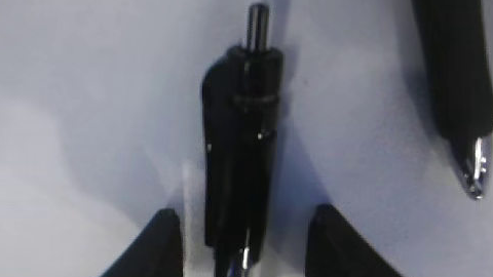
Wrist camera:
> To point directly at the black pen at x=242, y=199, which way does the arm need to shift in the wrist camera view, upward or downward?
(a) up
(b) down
a
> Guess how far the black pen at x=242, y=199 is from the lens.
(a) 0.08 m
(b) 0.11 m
b
